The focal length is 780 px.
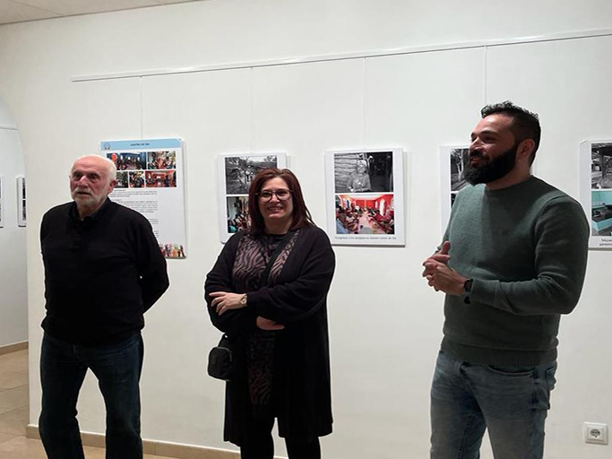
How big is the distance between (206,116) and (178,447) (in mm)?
1975

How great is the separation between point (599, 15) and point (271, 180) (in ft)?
5.89

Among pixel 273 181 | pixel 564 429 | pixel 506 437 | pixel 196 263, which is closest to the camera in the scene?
pixel 506 437

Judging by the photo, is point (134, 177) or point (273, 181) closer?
point (273, 181)

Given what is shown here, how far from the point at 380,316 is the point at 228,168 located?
1.20 meters

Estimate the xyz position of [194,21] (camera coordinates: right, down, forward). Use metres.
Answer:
(-0.64, -1.20, 4.49)

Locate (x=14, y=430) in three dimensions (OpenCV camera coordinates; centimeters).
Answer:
(-196, 136, 522)

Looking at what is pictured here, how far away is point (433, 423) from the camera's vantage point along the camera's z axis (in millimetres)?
2645

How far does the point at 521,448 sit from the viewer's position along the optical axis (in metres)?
2.43

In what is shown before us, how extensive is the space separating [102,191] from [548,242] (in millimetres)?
1968

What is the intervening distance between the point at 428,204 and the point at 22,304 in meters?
5.35

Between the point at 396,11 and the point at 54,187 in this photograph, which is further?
the point at 54,187

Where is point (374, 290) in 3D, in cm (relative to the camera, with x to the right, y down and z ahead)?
(37, 32, 416)

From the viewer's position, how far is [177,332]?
15.2ft

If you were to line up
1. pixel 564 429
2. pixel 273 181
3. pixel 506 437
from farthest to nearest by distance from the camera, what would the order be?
pixel 564 429
pixel 273 181
pixel 506 437

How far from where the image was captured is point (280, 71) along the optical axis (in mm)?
4298

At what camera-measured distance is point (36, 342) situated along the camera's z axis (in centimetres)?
507

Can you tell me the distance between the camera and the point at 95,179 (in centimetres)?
339

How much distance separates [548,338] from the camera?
2450 mm

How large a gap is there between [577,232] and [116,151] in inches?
123

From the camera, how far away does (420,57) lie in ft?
13.1

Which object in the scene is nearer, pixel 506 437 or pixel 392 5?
pixel 506 437

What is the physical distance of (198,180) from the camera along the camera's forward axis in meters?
4.54
